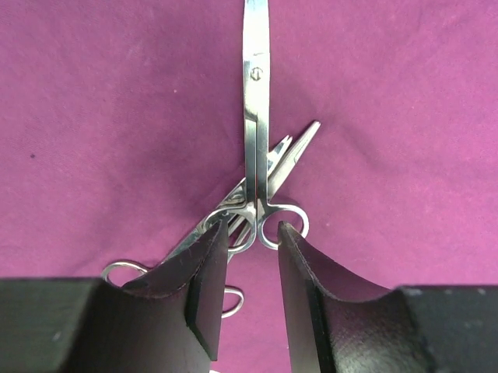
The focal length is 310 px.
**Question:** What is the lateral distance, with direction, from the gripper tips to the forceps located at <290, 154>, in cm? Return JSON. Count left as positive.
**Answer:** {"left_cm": -2}

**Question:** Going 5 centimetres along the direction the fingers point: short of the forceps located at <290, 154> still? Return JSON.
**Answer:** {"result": false}

